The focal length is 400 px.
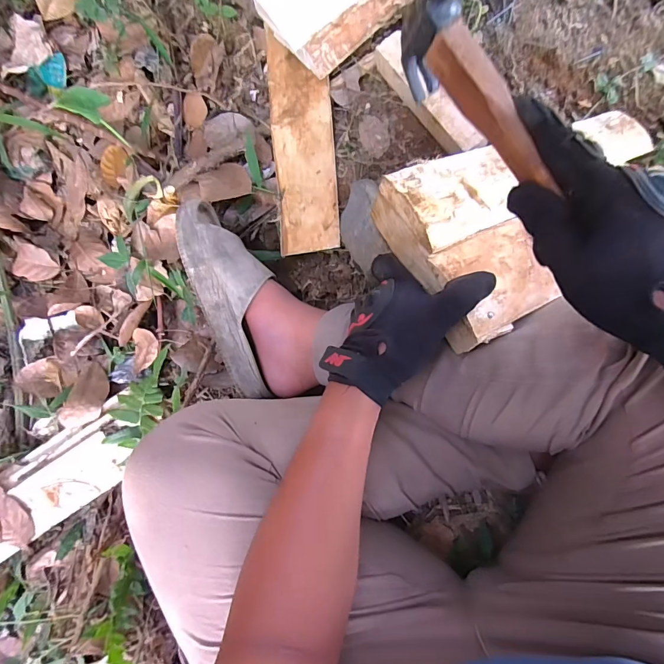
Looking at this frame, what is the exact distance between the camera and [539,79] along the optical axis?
1.760 ft

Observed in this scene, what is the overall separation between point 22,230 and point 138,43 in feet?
1.378

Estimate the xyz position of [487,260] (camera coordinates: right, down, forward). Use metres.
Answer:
(0.144, -0.066, 0.368)

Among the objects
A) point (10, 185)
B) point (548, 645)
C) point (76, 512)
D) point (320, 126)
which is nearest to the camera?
point (548, 645)

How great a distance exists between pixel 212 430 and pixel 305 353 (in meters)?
0.151

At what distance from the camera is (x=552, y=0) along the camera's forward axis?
0.556m

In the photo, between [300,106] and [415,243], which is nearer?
[415,243]

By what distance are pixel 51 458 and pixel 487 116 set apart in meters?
0.751

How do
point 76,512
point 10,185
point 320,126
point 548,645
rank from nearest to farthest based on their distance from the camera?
point 548,645 → point 320,126 → point 76,512 → point 10,185

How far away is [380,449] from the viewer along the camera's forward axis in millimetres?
411

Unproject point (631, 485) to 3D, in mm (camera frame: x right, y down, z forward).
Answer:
(245, 125, 324)

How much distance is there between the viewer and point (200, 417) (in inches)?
15.95

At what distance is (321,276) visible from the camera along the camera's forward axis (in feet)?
1.845

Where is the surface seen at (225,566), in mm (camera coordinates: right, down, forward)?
(-96, 212, 357)

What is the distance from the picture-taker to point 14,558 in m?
0.619

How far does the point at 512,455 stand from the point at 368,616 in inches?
8.50

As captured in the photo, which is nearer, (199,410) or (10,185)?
(199,410)

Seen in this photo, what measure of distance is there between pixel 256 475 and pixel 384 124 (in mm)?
485

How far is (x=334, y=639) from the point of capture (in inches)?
12.34

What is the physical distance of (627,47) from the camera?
1.873 feet

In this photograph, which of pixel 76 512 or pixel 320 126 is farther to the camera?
pixel 76 512

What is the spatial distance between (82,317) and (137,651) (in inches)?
20.77

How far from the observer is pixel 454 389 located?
0.383 metres
